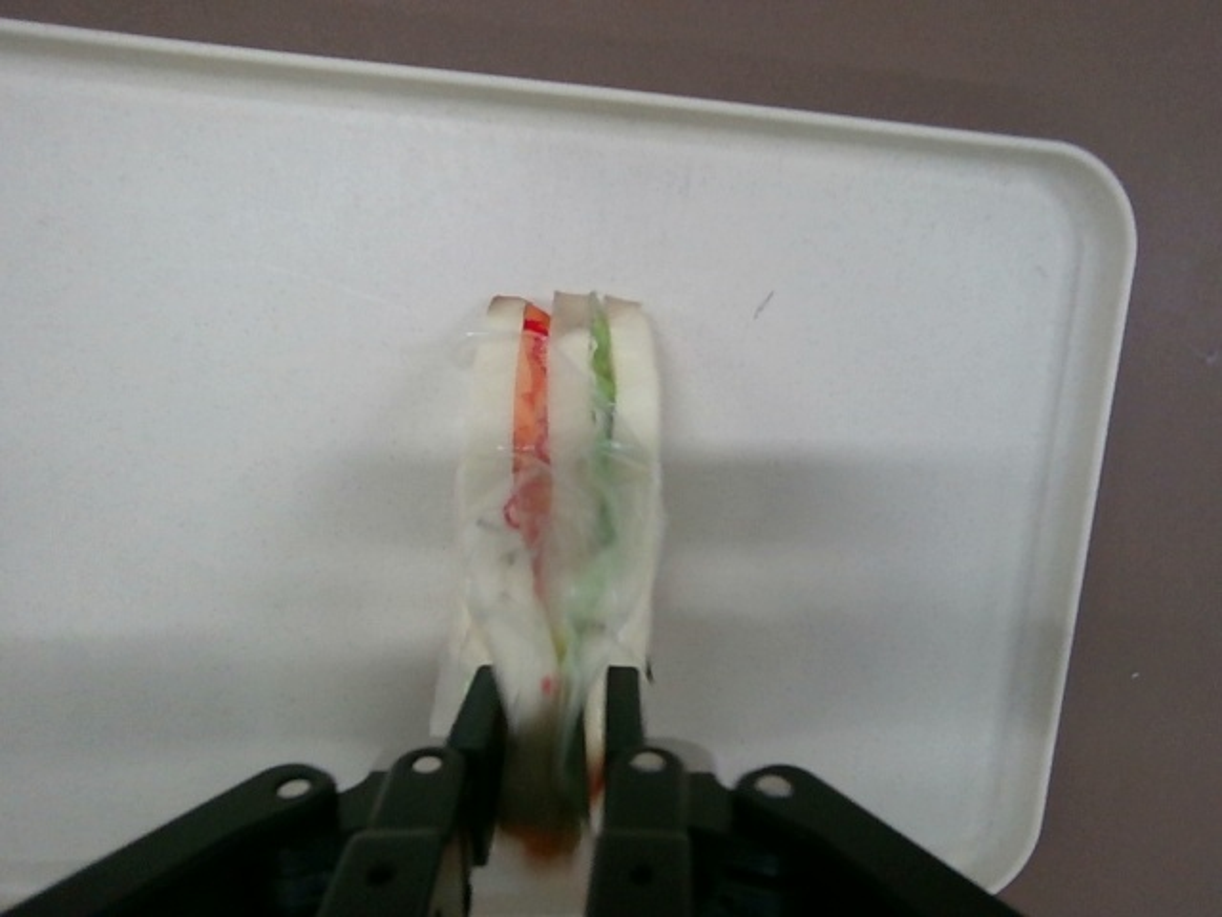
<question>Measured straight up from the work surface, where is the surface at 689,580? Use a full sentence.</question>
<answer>The surface at 689,580 is 0.0 inches above the work surface.</answer>
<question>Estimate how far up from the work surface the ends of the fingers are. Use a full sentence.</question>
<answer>The fingertips are 3.2 inches off the work surface.</answer>
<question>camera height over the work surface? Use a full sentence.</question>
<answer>The lens's height over the work surface is 9.2 inches.</answer>
